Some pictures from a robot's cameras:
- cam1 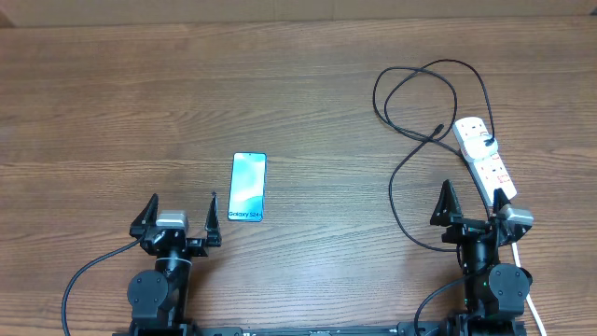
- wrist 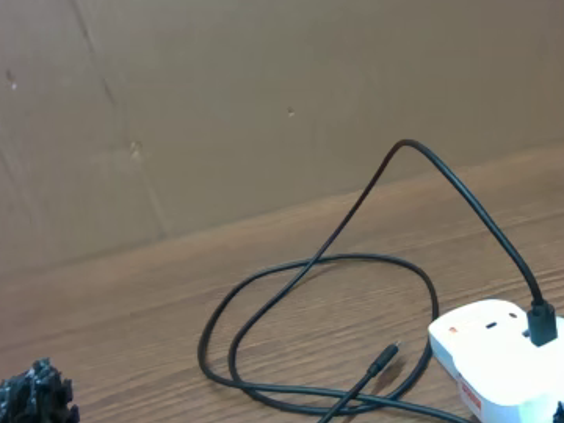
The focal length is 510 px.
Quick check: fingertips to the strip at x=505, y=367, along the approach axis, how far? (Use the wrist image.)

5.2 inches

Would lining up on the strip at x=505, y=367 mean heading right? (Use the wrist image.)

Yes

